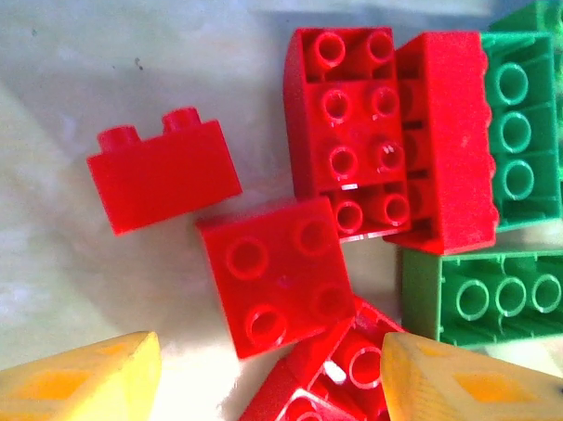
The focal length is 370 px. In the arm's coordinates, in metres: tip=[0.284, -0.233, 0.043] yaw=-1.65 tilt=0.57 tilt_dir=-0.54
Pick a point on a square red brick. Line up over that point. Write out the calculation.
Square red brick: at (275, 270)
Going straight down, the gripper lands at: (269, 327)
Offset right in the image ≈ -0.002 m
Offset up in the image ≈ 0.017 m
Image right, in the arm's axes = (cos(yaw), sin(yaw)) = (cos(-1.65), sin(-1.65)) = (-0.079, -0.997)
Image up, in the arm's axes = (-sin(yaw), cos(yaw)) = (0.997, -0.079)
Move = offset right × image right + offset up × image up = -0.002 × (-0.079, -0.997) + 0.017 × (0.997, -0.079) = (0.017, 0.001) m
Target = tip + move = (0.284, -0.233) + (0.017, 0.001) = (0.301, -0.232) m
Length of the move = √(0.017² + 0.001²) = 0.017 m
Lined up already (within 0.02 m)? 0.017 < 0.02, so yes
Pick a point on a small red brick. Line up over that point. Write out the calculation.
Small red brick: at (163, 177)
Going straight down, the gripper lands at: (269, 327)
Offset right in the image ≈ -0.027 m
Offset up in the image ≈ 0.039 m
Image right, in the arm's axes = (cos(yaw), sin(yaw)) = (cos(-1.65), sin(-1.65)) = (-0.079, -0.997)
Image up, in the arm's axes = (-sin(yaw), cos(yaw)) = (0.997, -0.079)
Move = offset right × image right + offset up × image up = -0.027 × (-0.079, -0.997) + 0.039 × (0.997, -0.079) = (0.041, 0.024) m
Target = tip + move = (0.284, -0.233) + (0.041, 0.024) = (0.325, -0.209) m
Length of the move = √(0.041² + 0.024²) = 0.048 m
Lined up already (within 0.02 m)? 0.048 ≥ 0.02, so no
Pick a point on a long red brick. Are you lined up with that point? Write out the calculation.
Long red brick: at (345, 131)
Going straight down, the gripper lands at: (269, 327)
Offset right in the image ≈ 0.025 m
Offset up in the image ≈ 0.055 m
Image right, in the arm's axes = (cos(yaw), sin(yaw)) = (cos(-1.65), sin(-1.65)) = (-0.079, -0.997)
Image up, in the arm's axes = (-sin(yaw), cos(yaw)) = (0.997, -0.079)
Move = offset right × image right + offset up × image up = 0.025 × (-0.079, -0.997) + 0.055 × (0.997, -0.079) = (0.053, -0.029) m
Target = tip + move = (0.284, -0.233) + (0.053, -0.029) = (0.337, -0.262) m
Length of the move = √(0.053² + (-0.029)²) = 0.060 m
Lined up (within 0.02 m)? 0.060 ≥ 0.02, so no
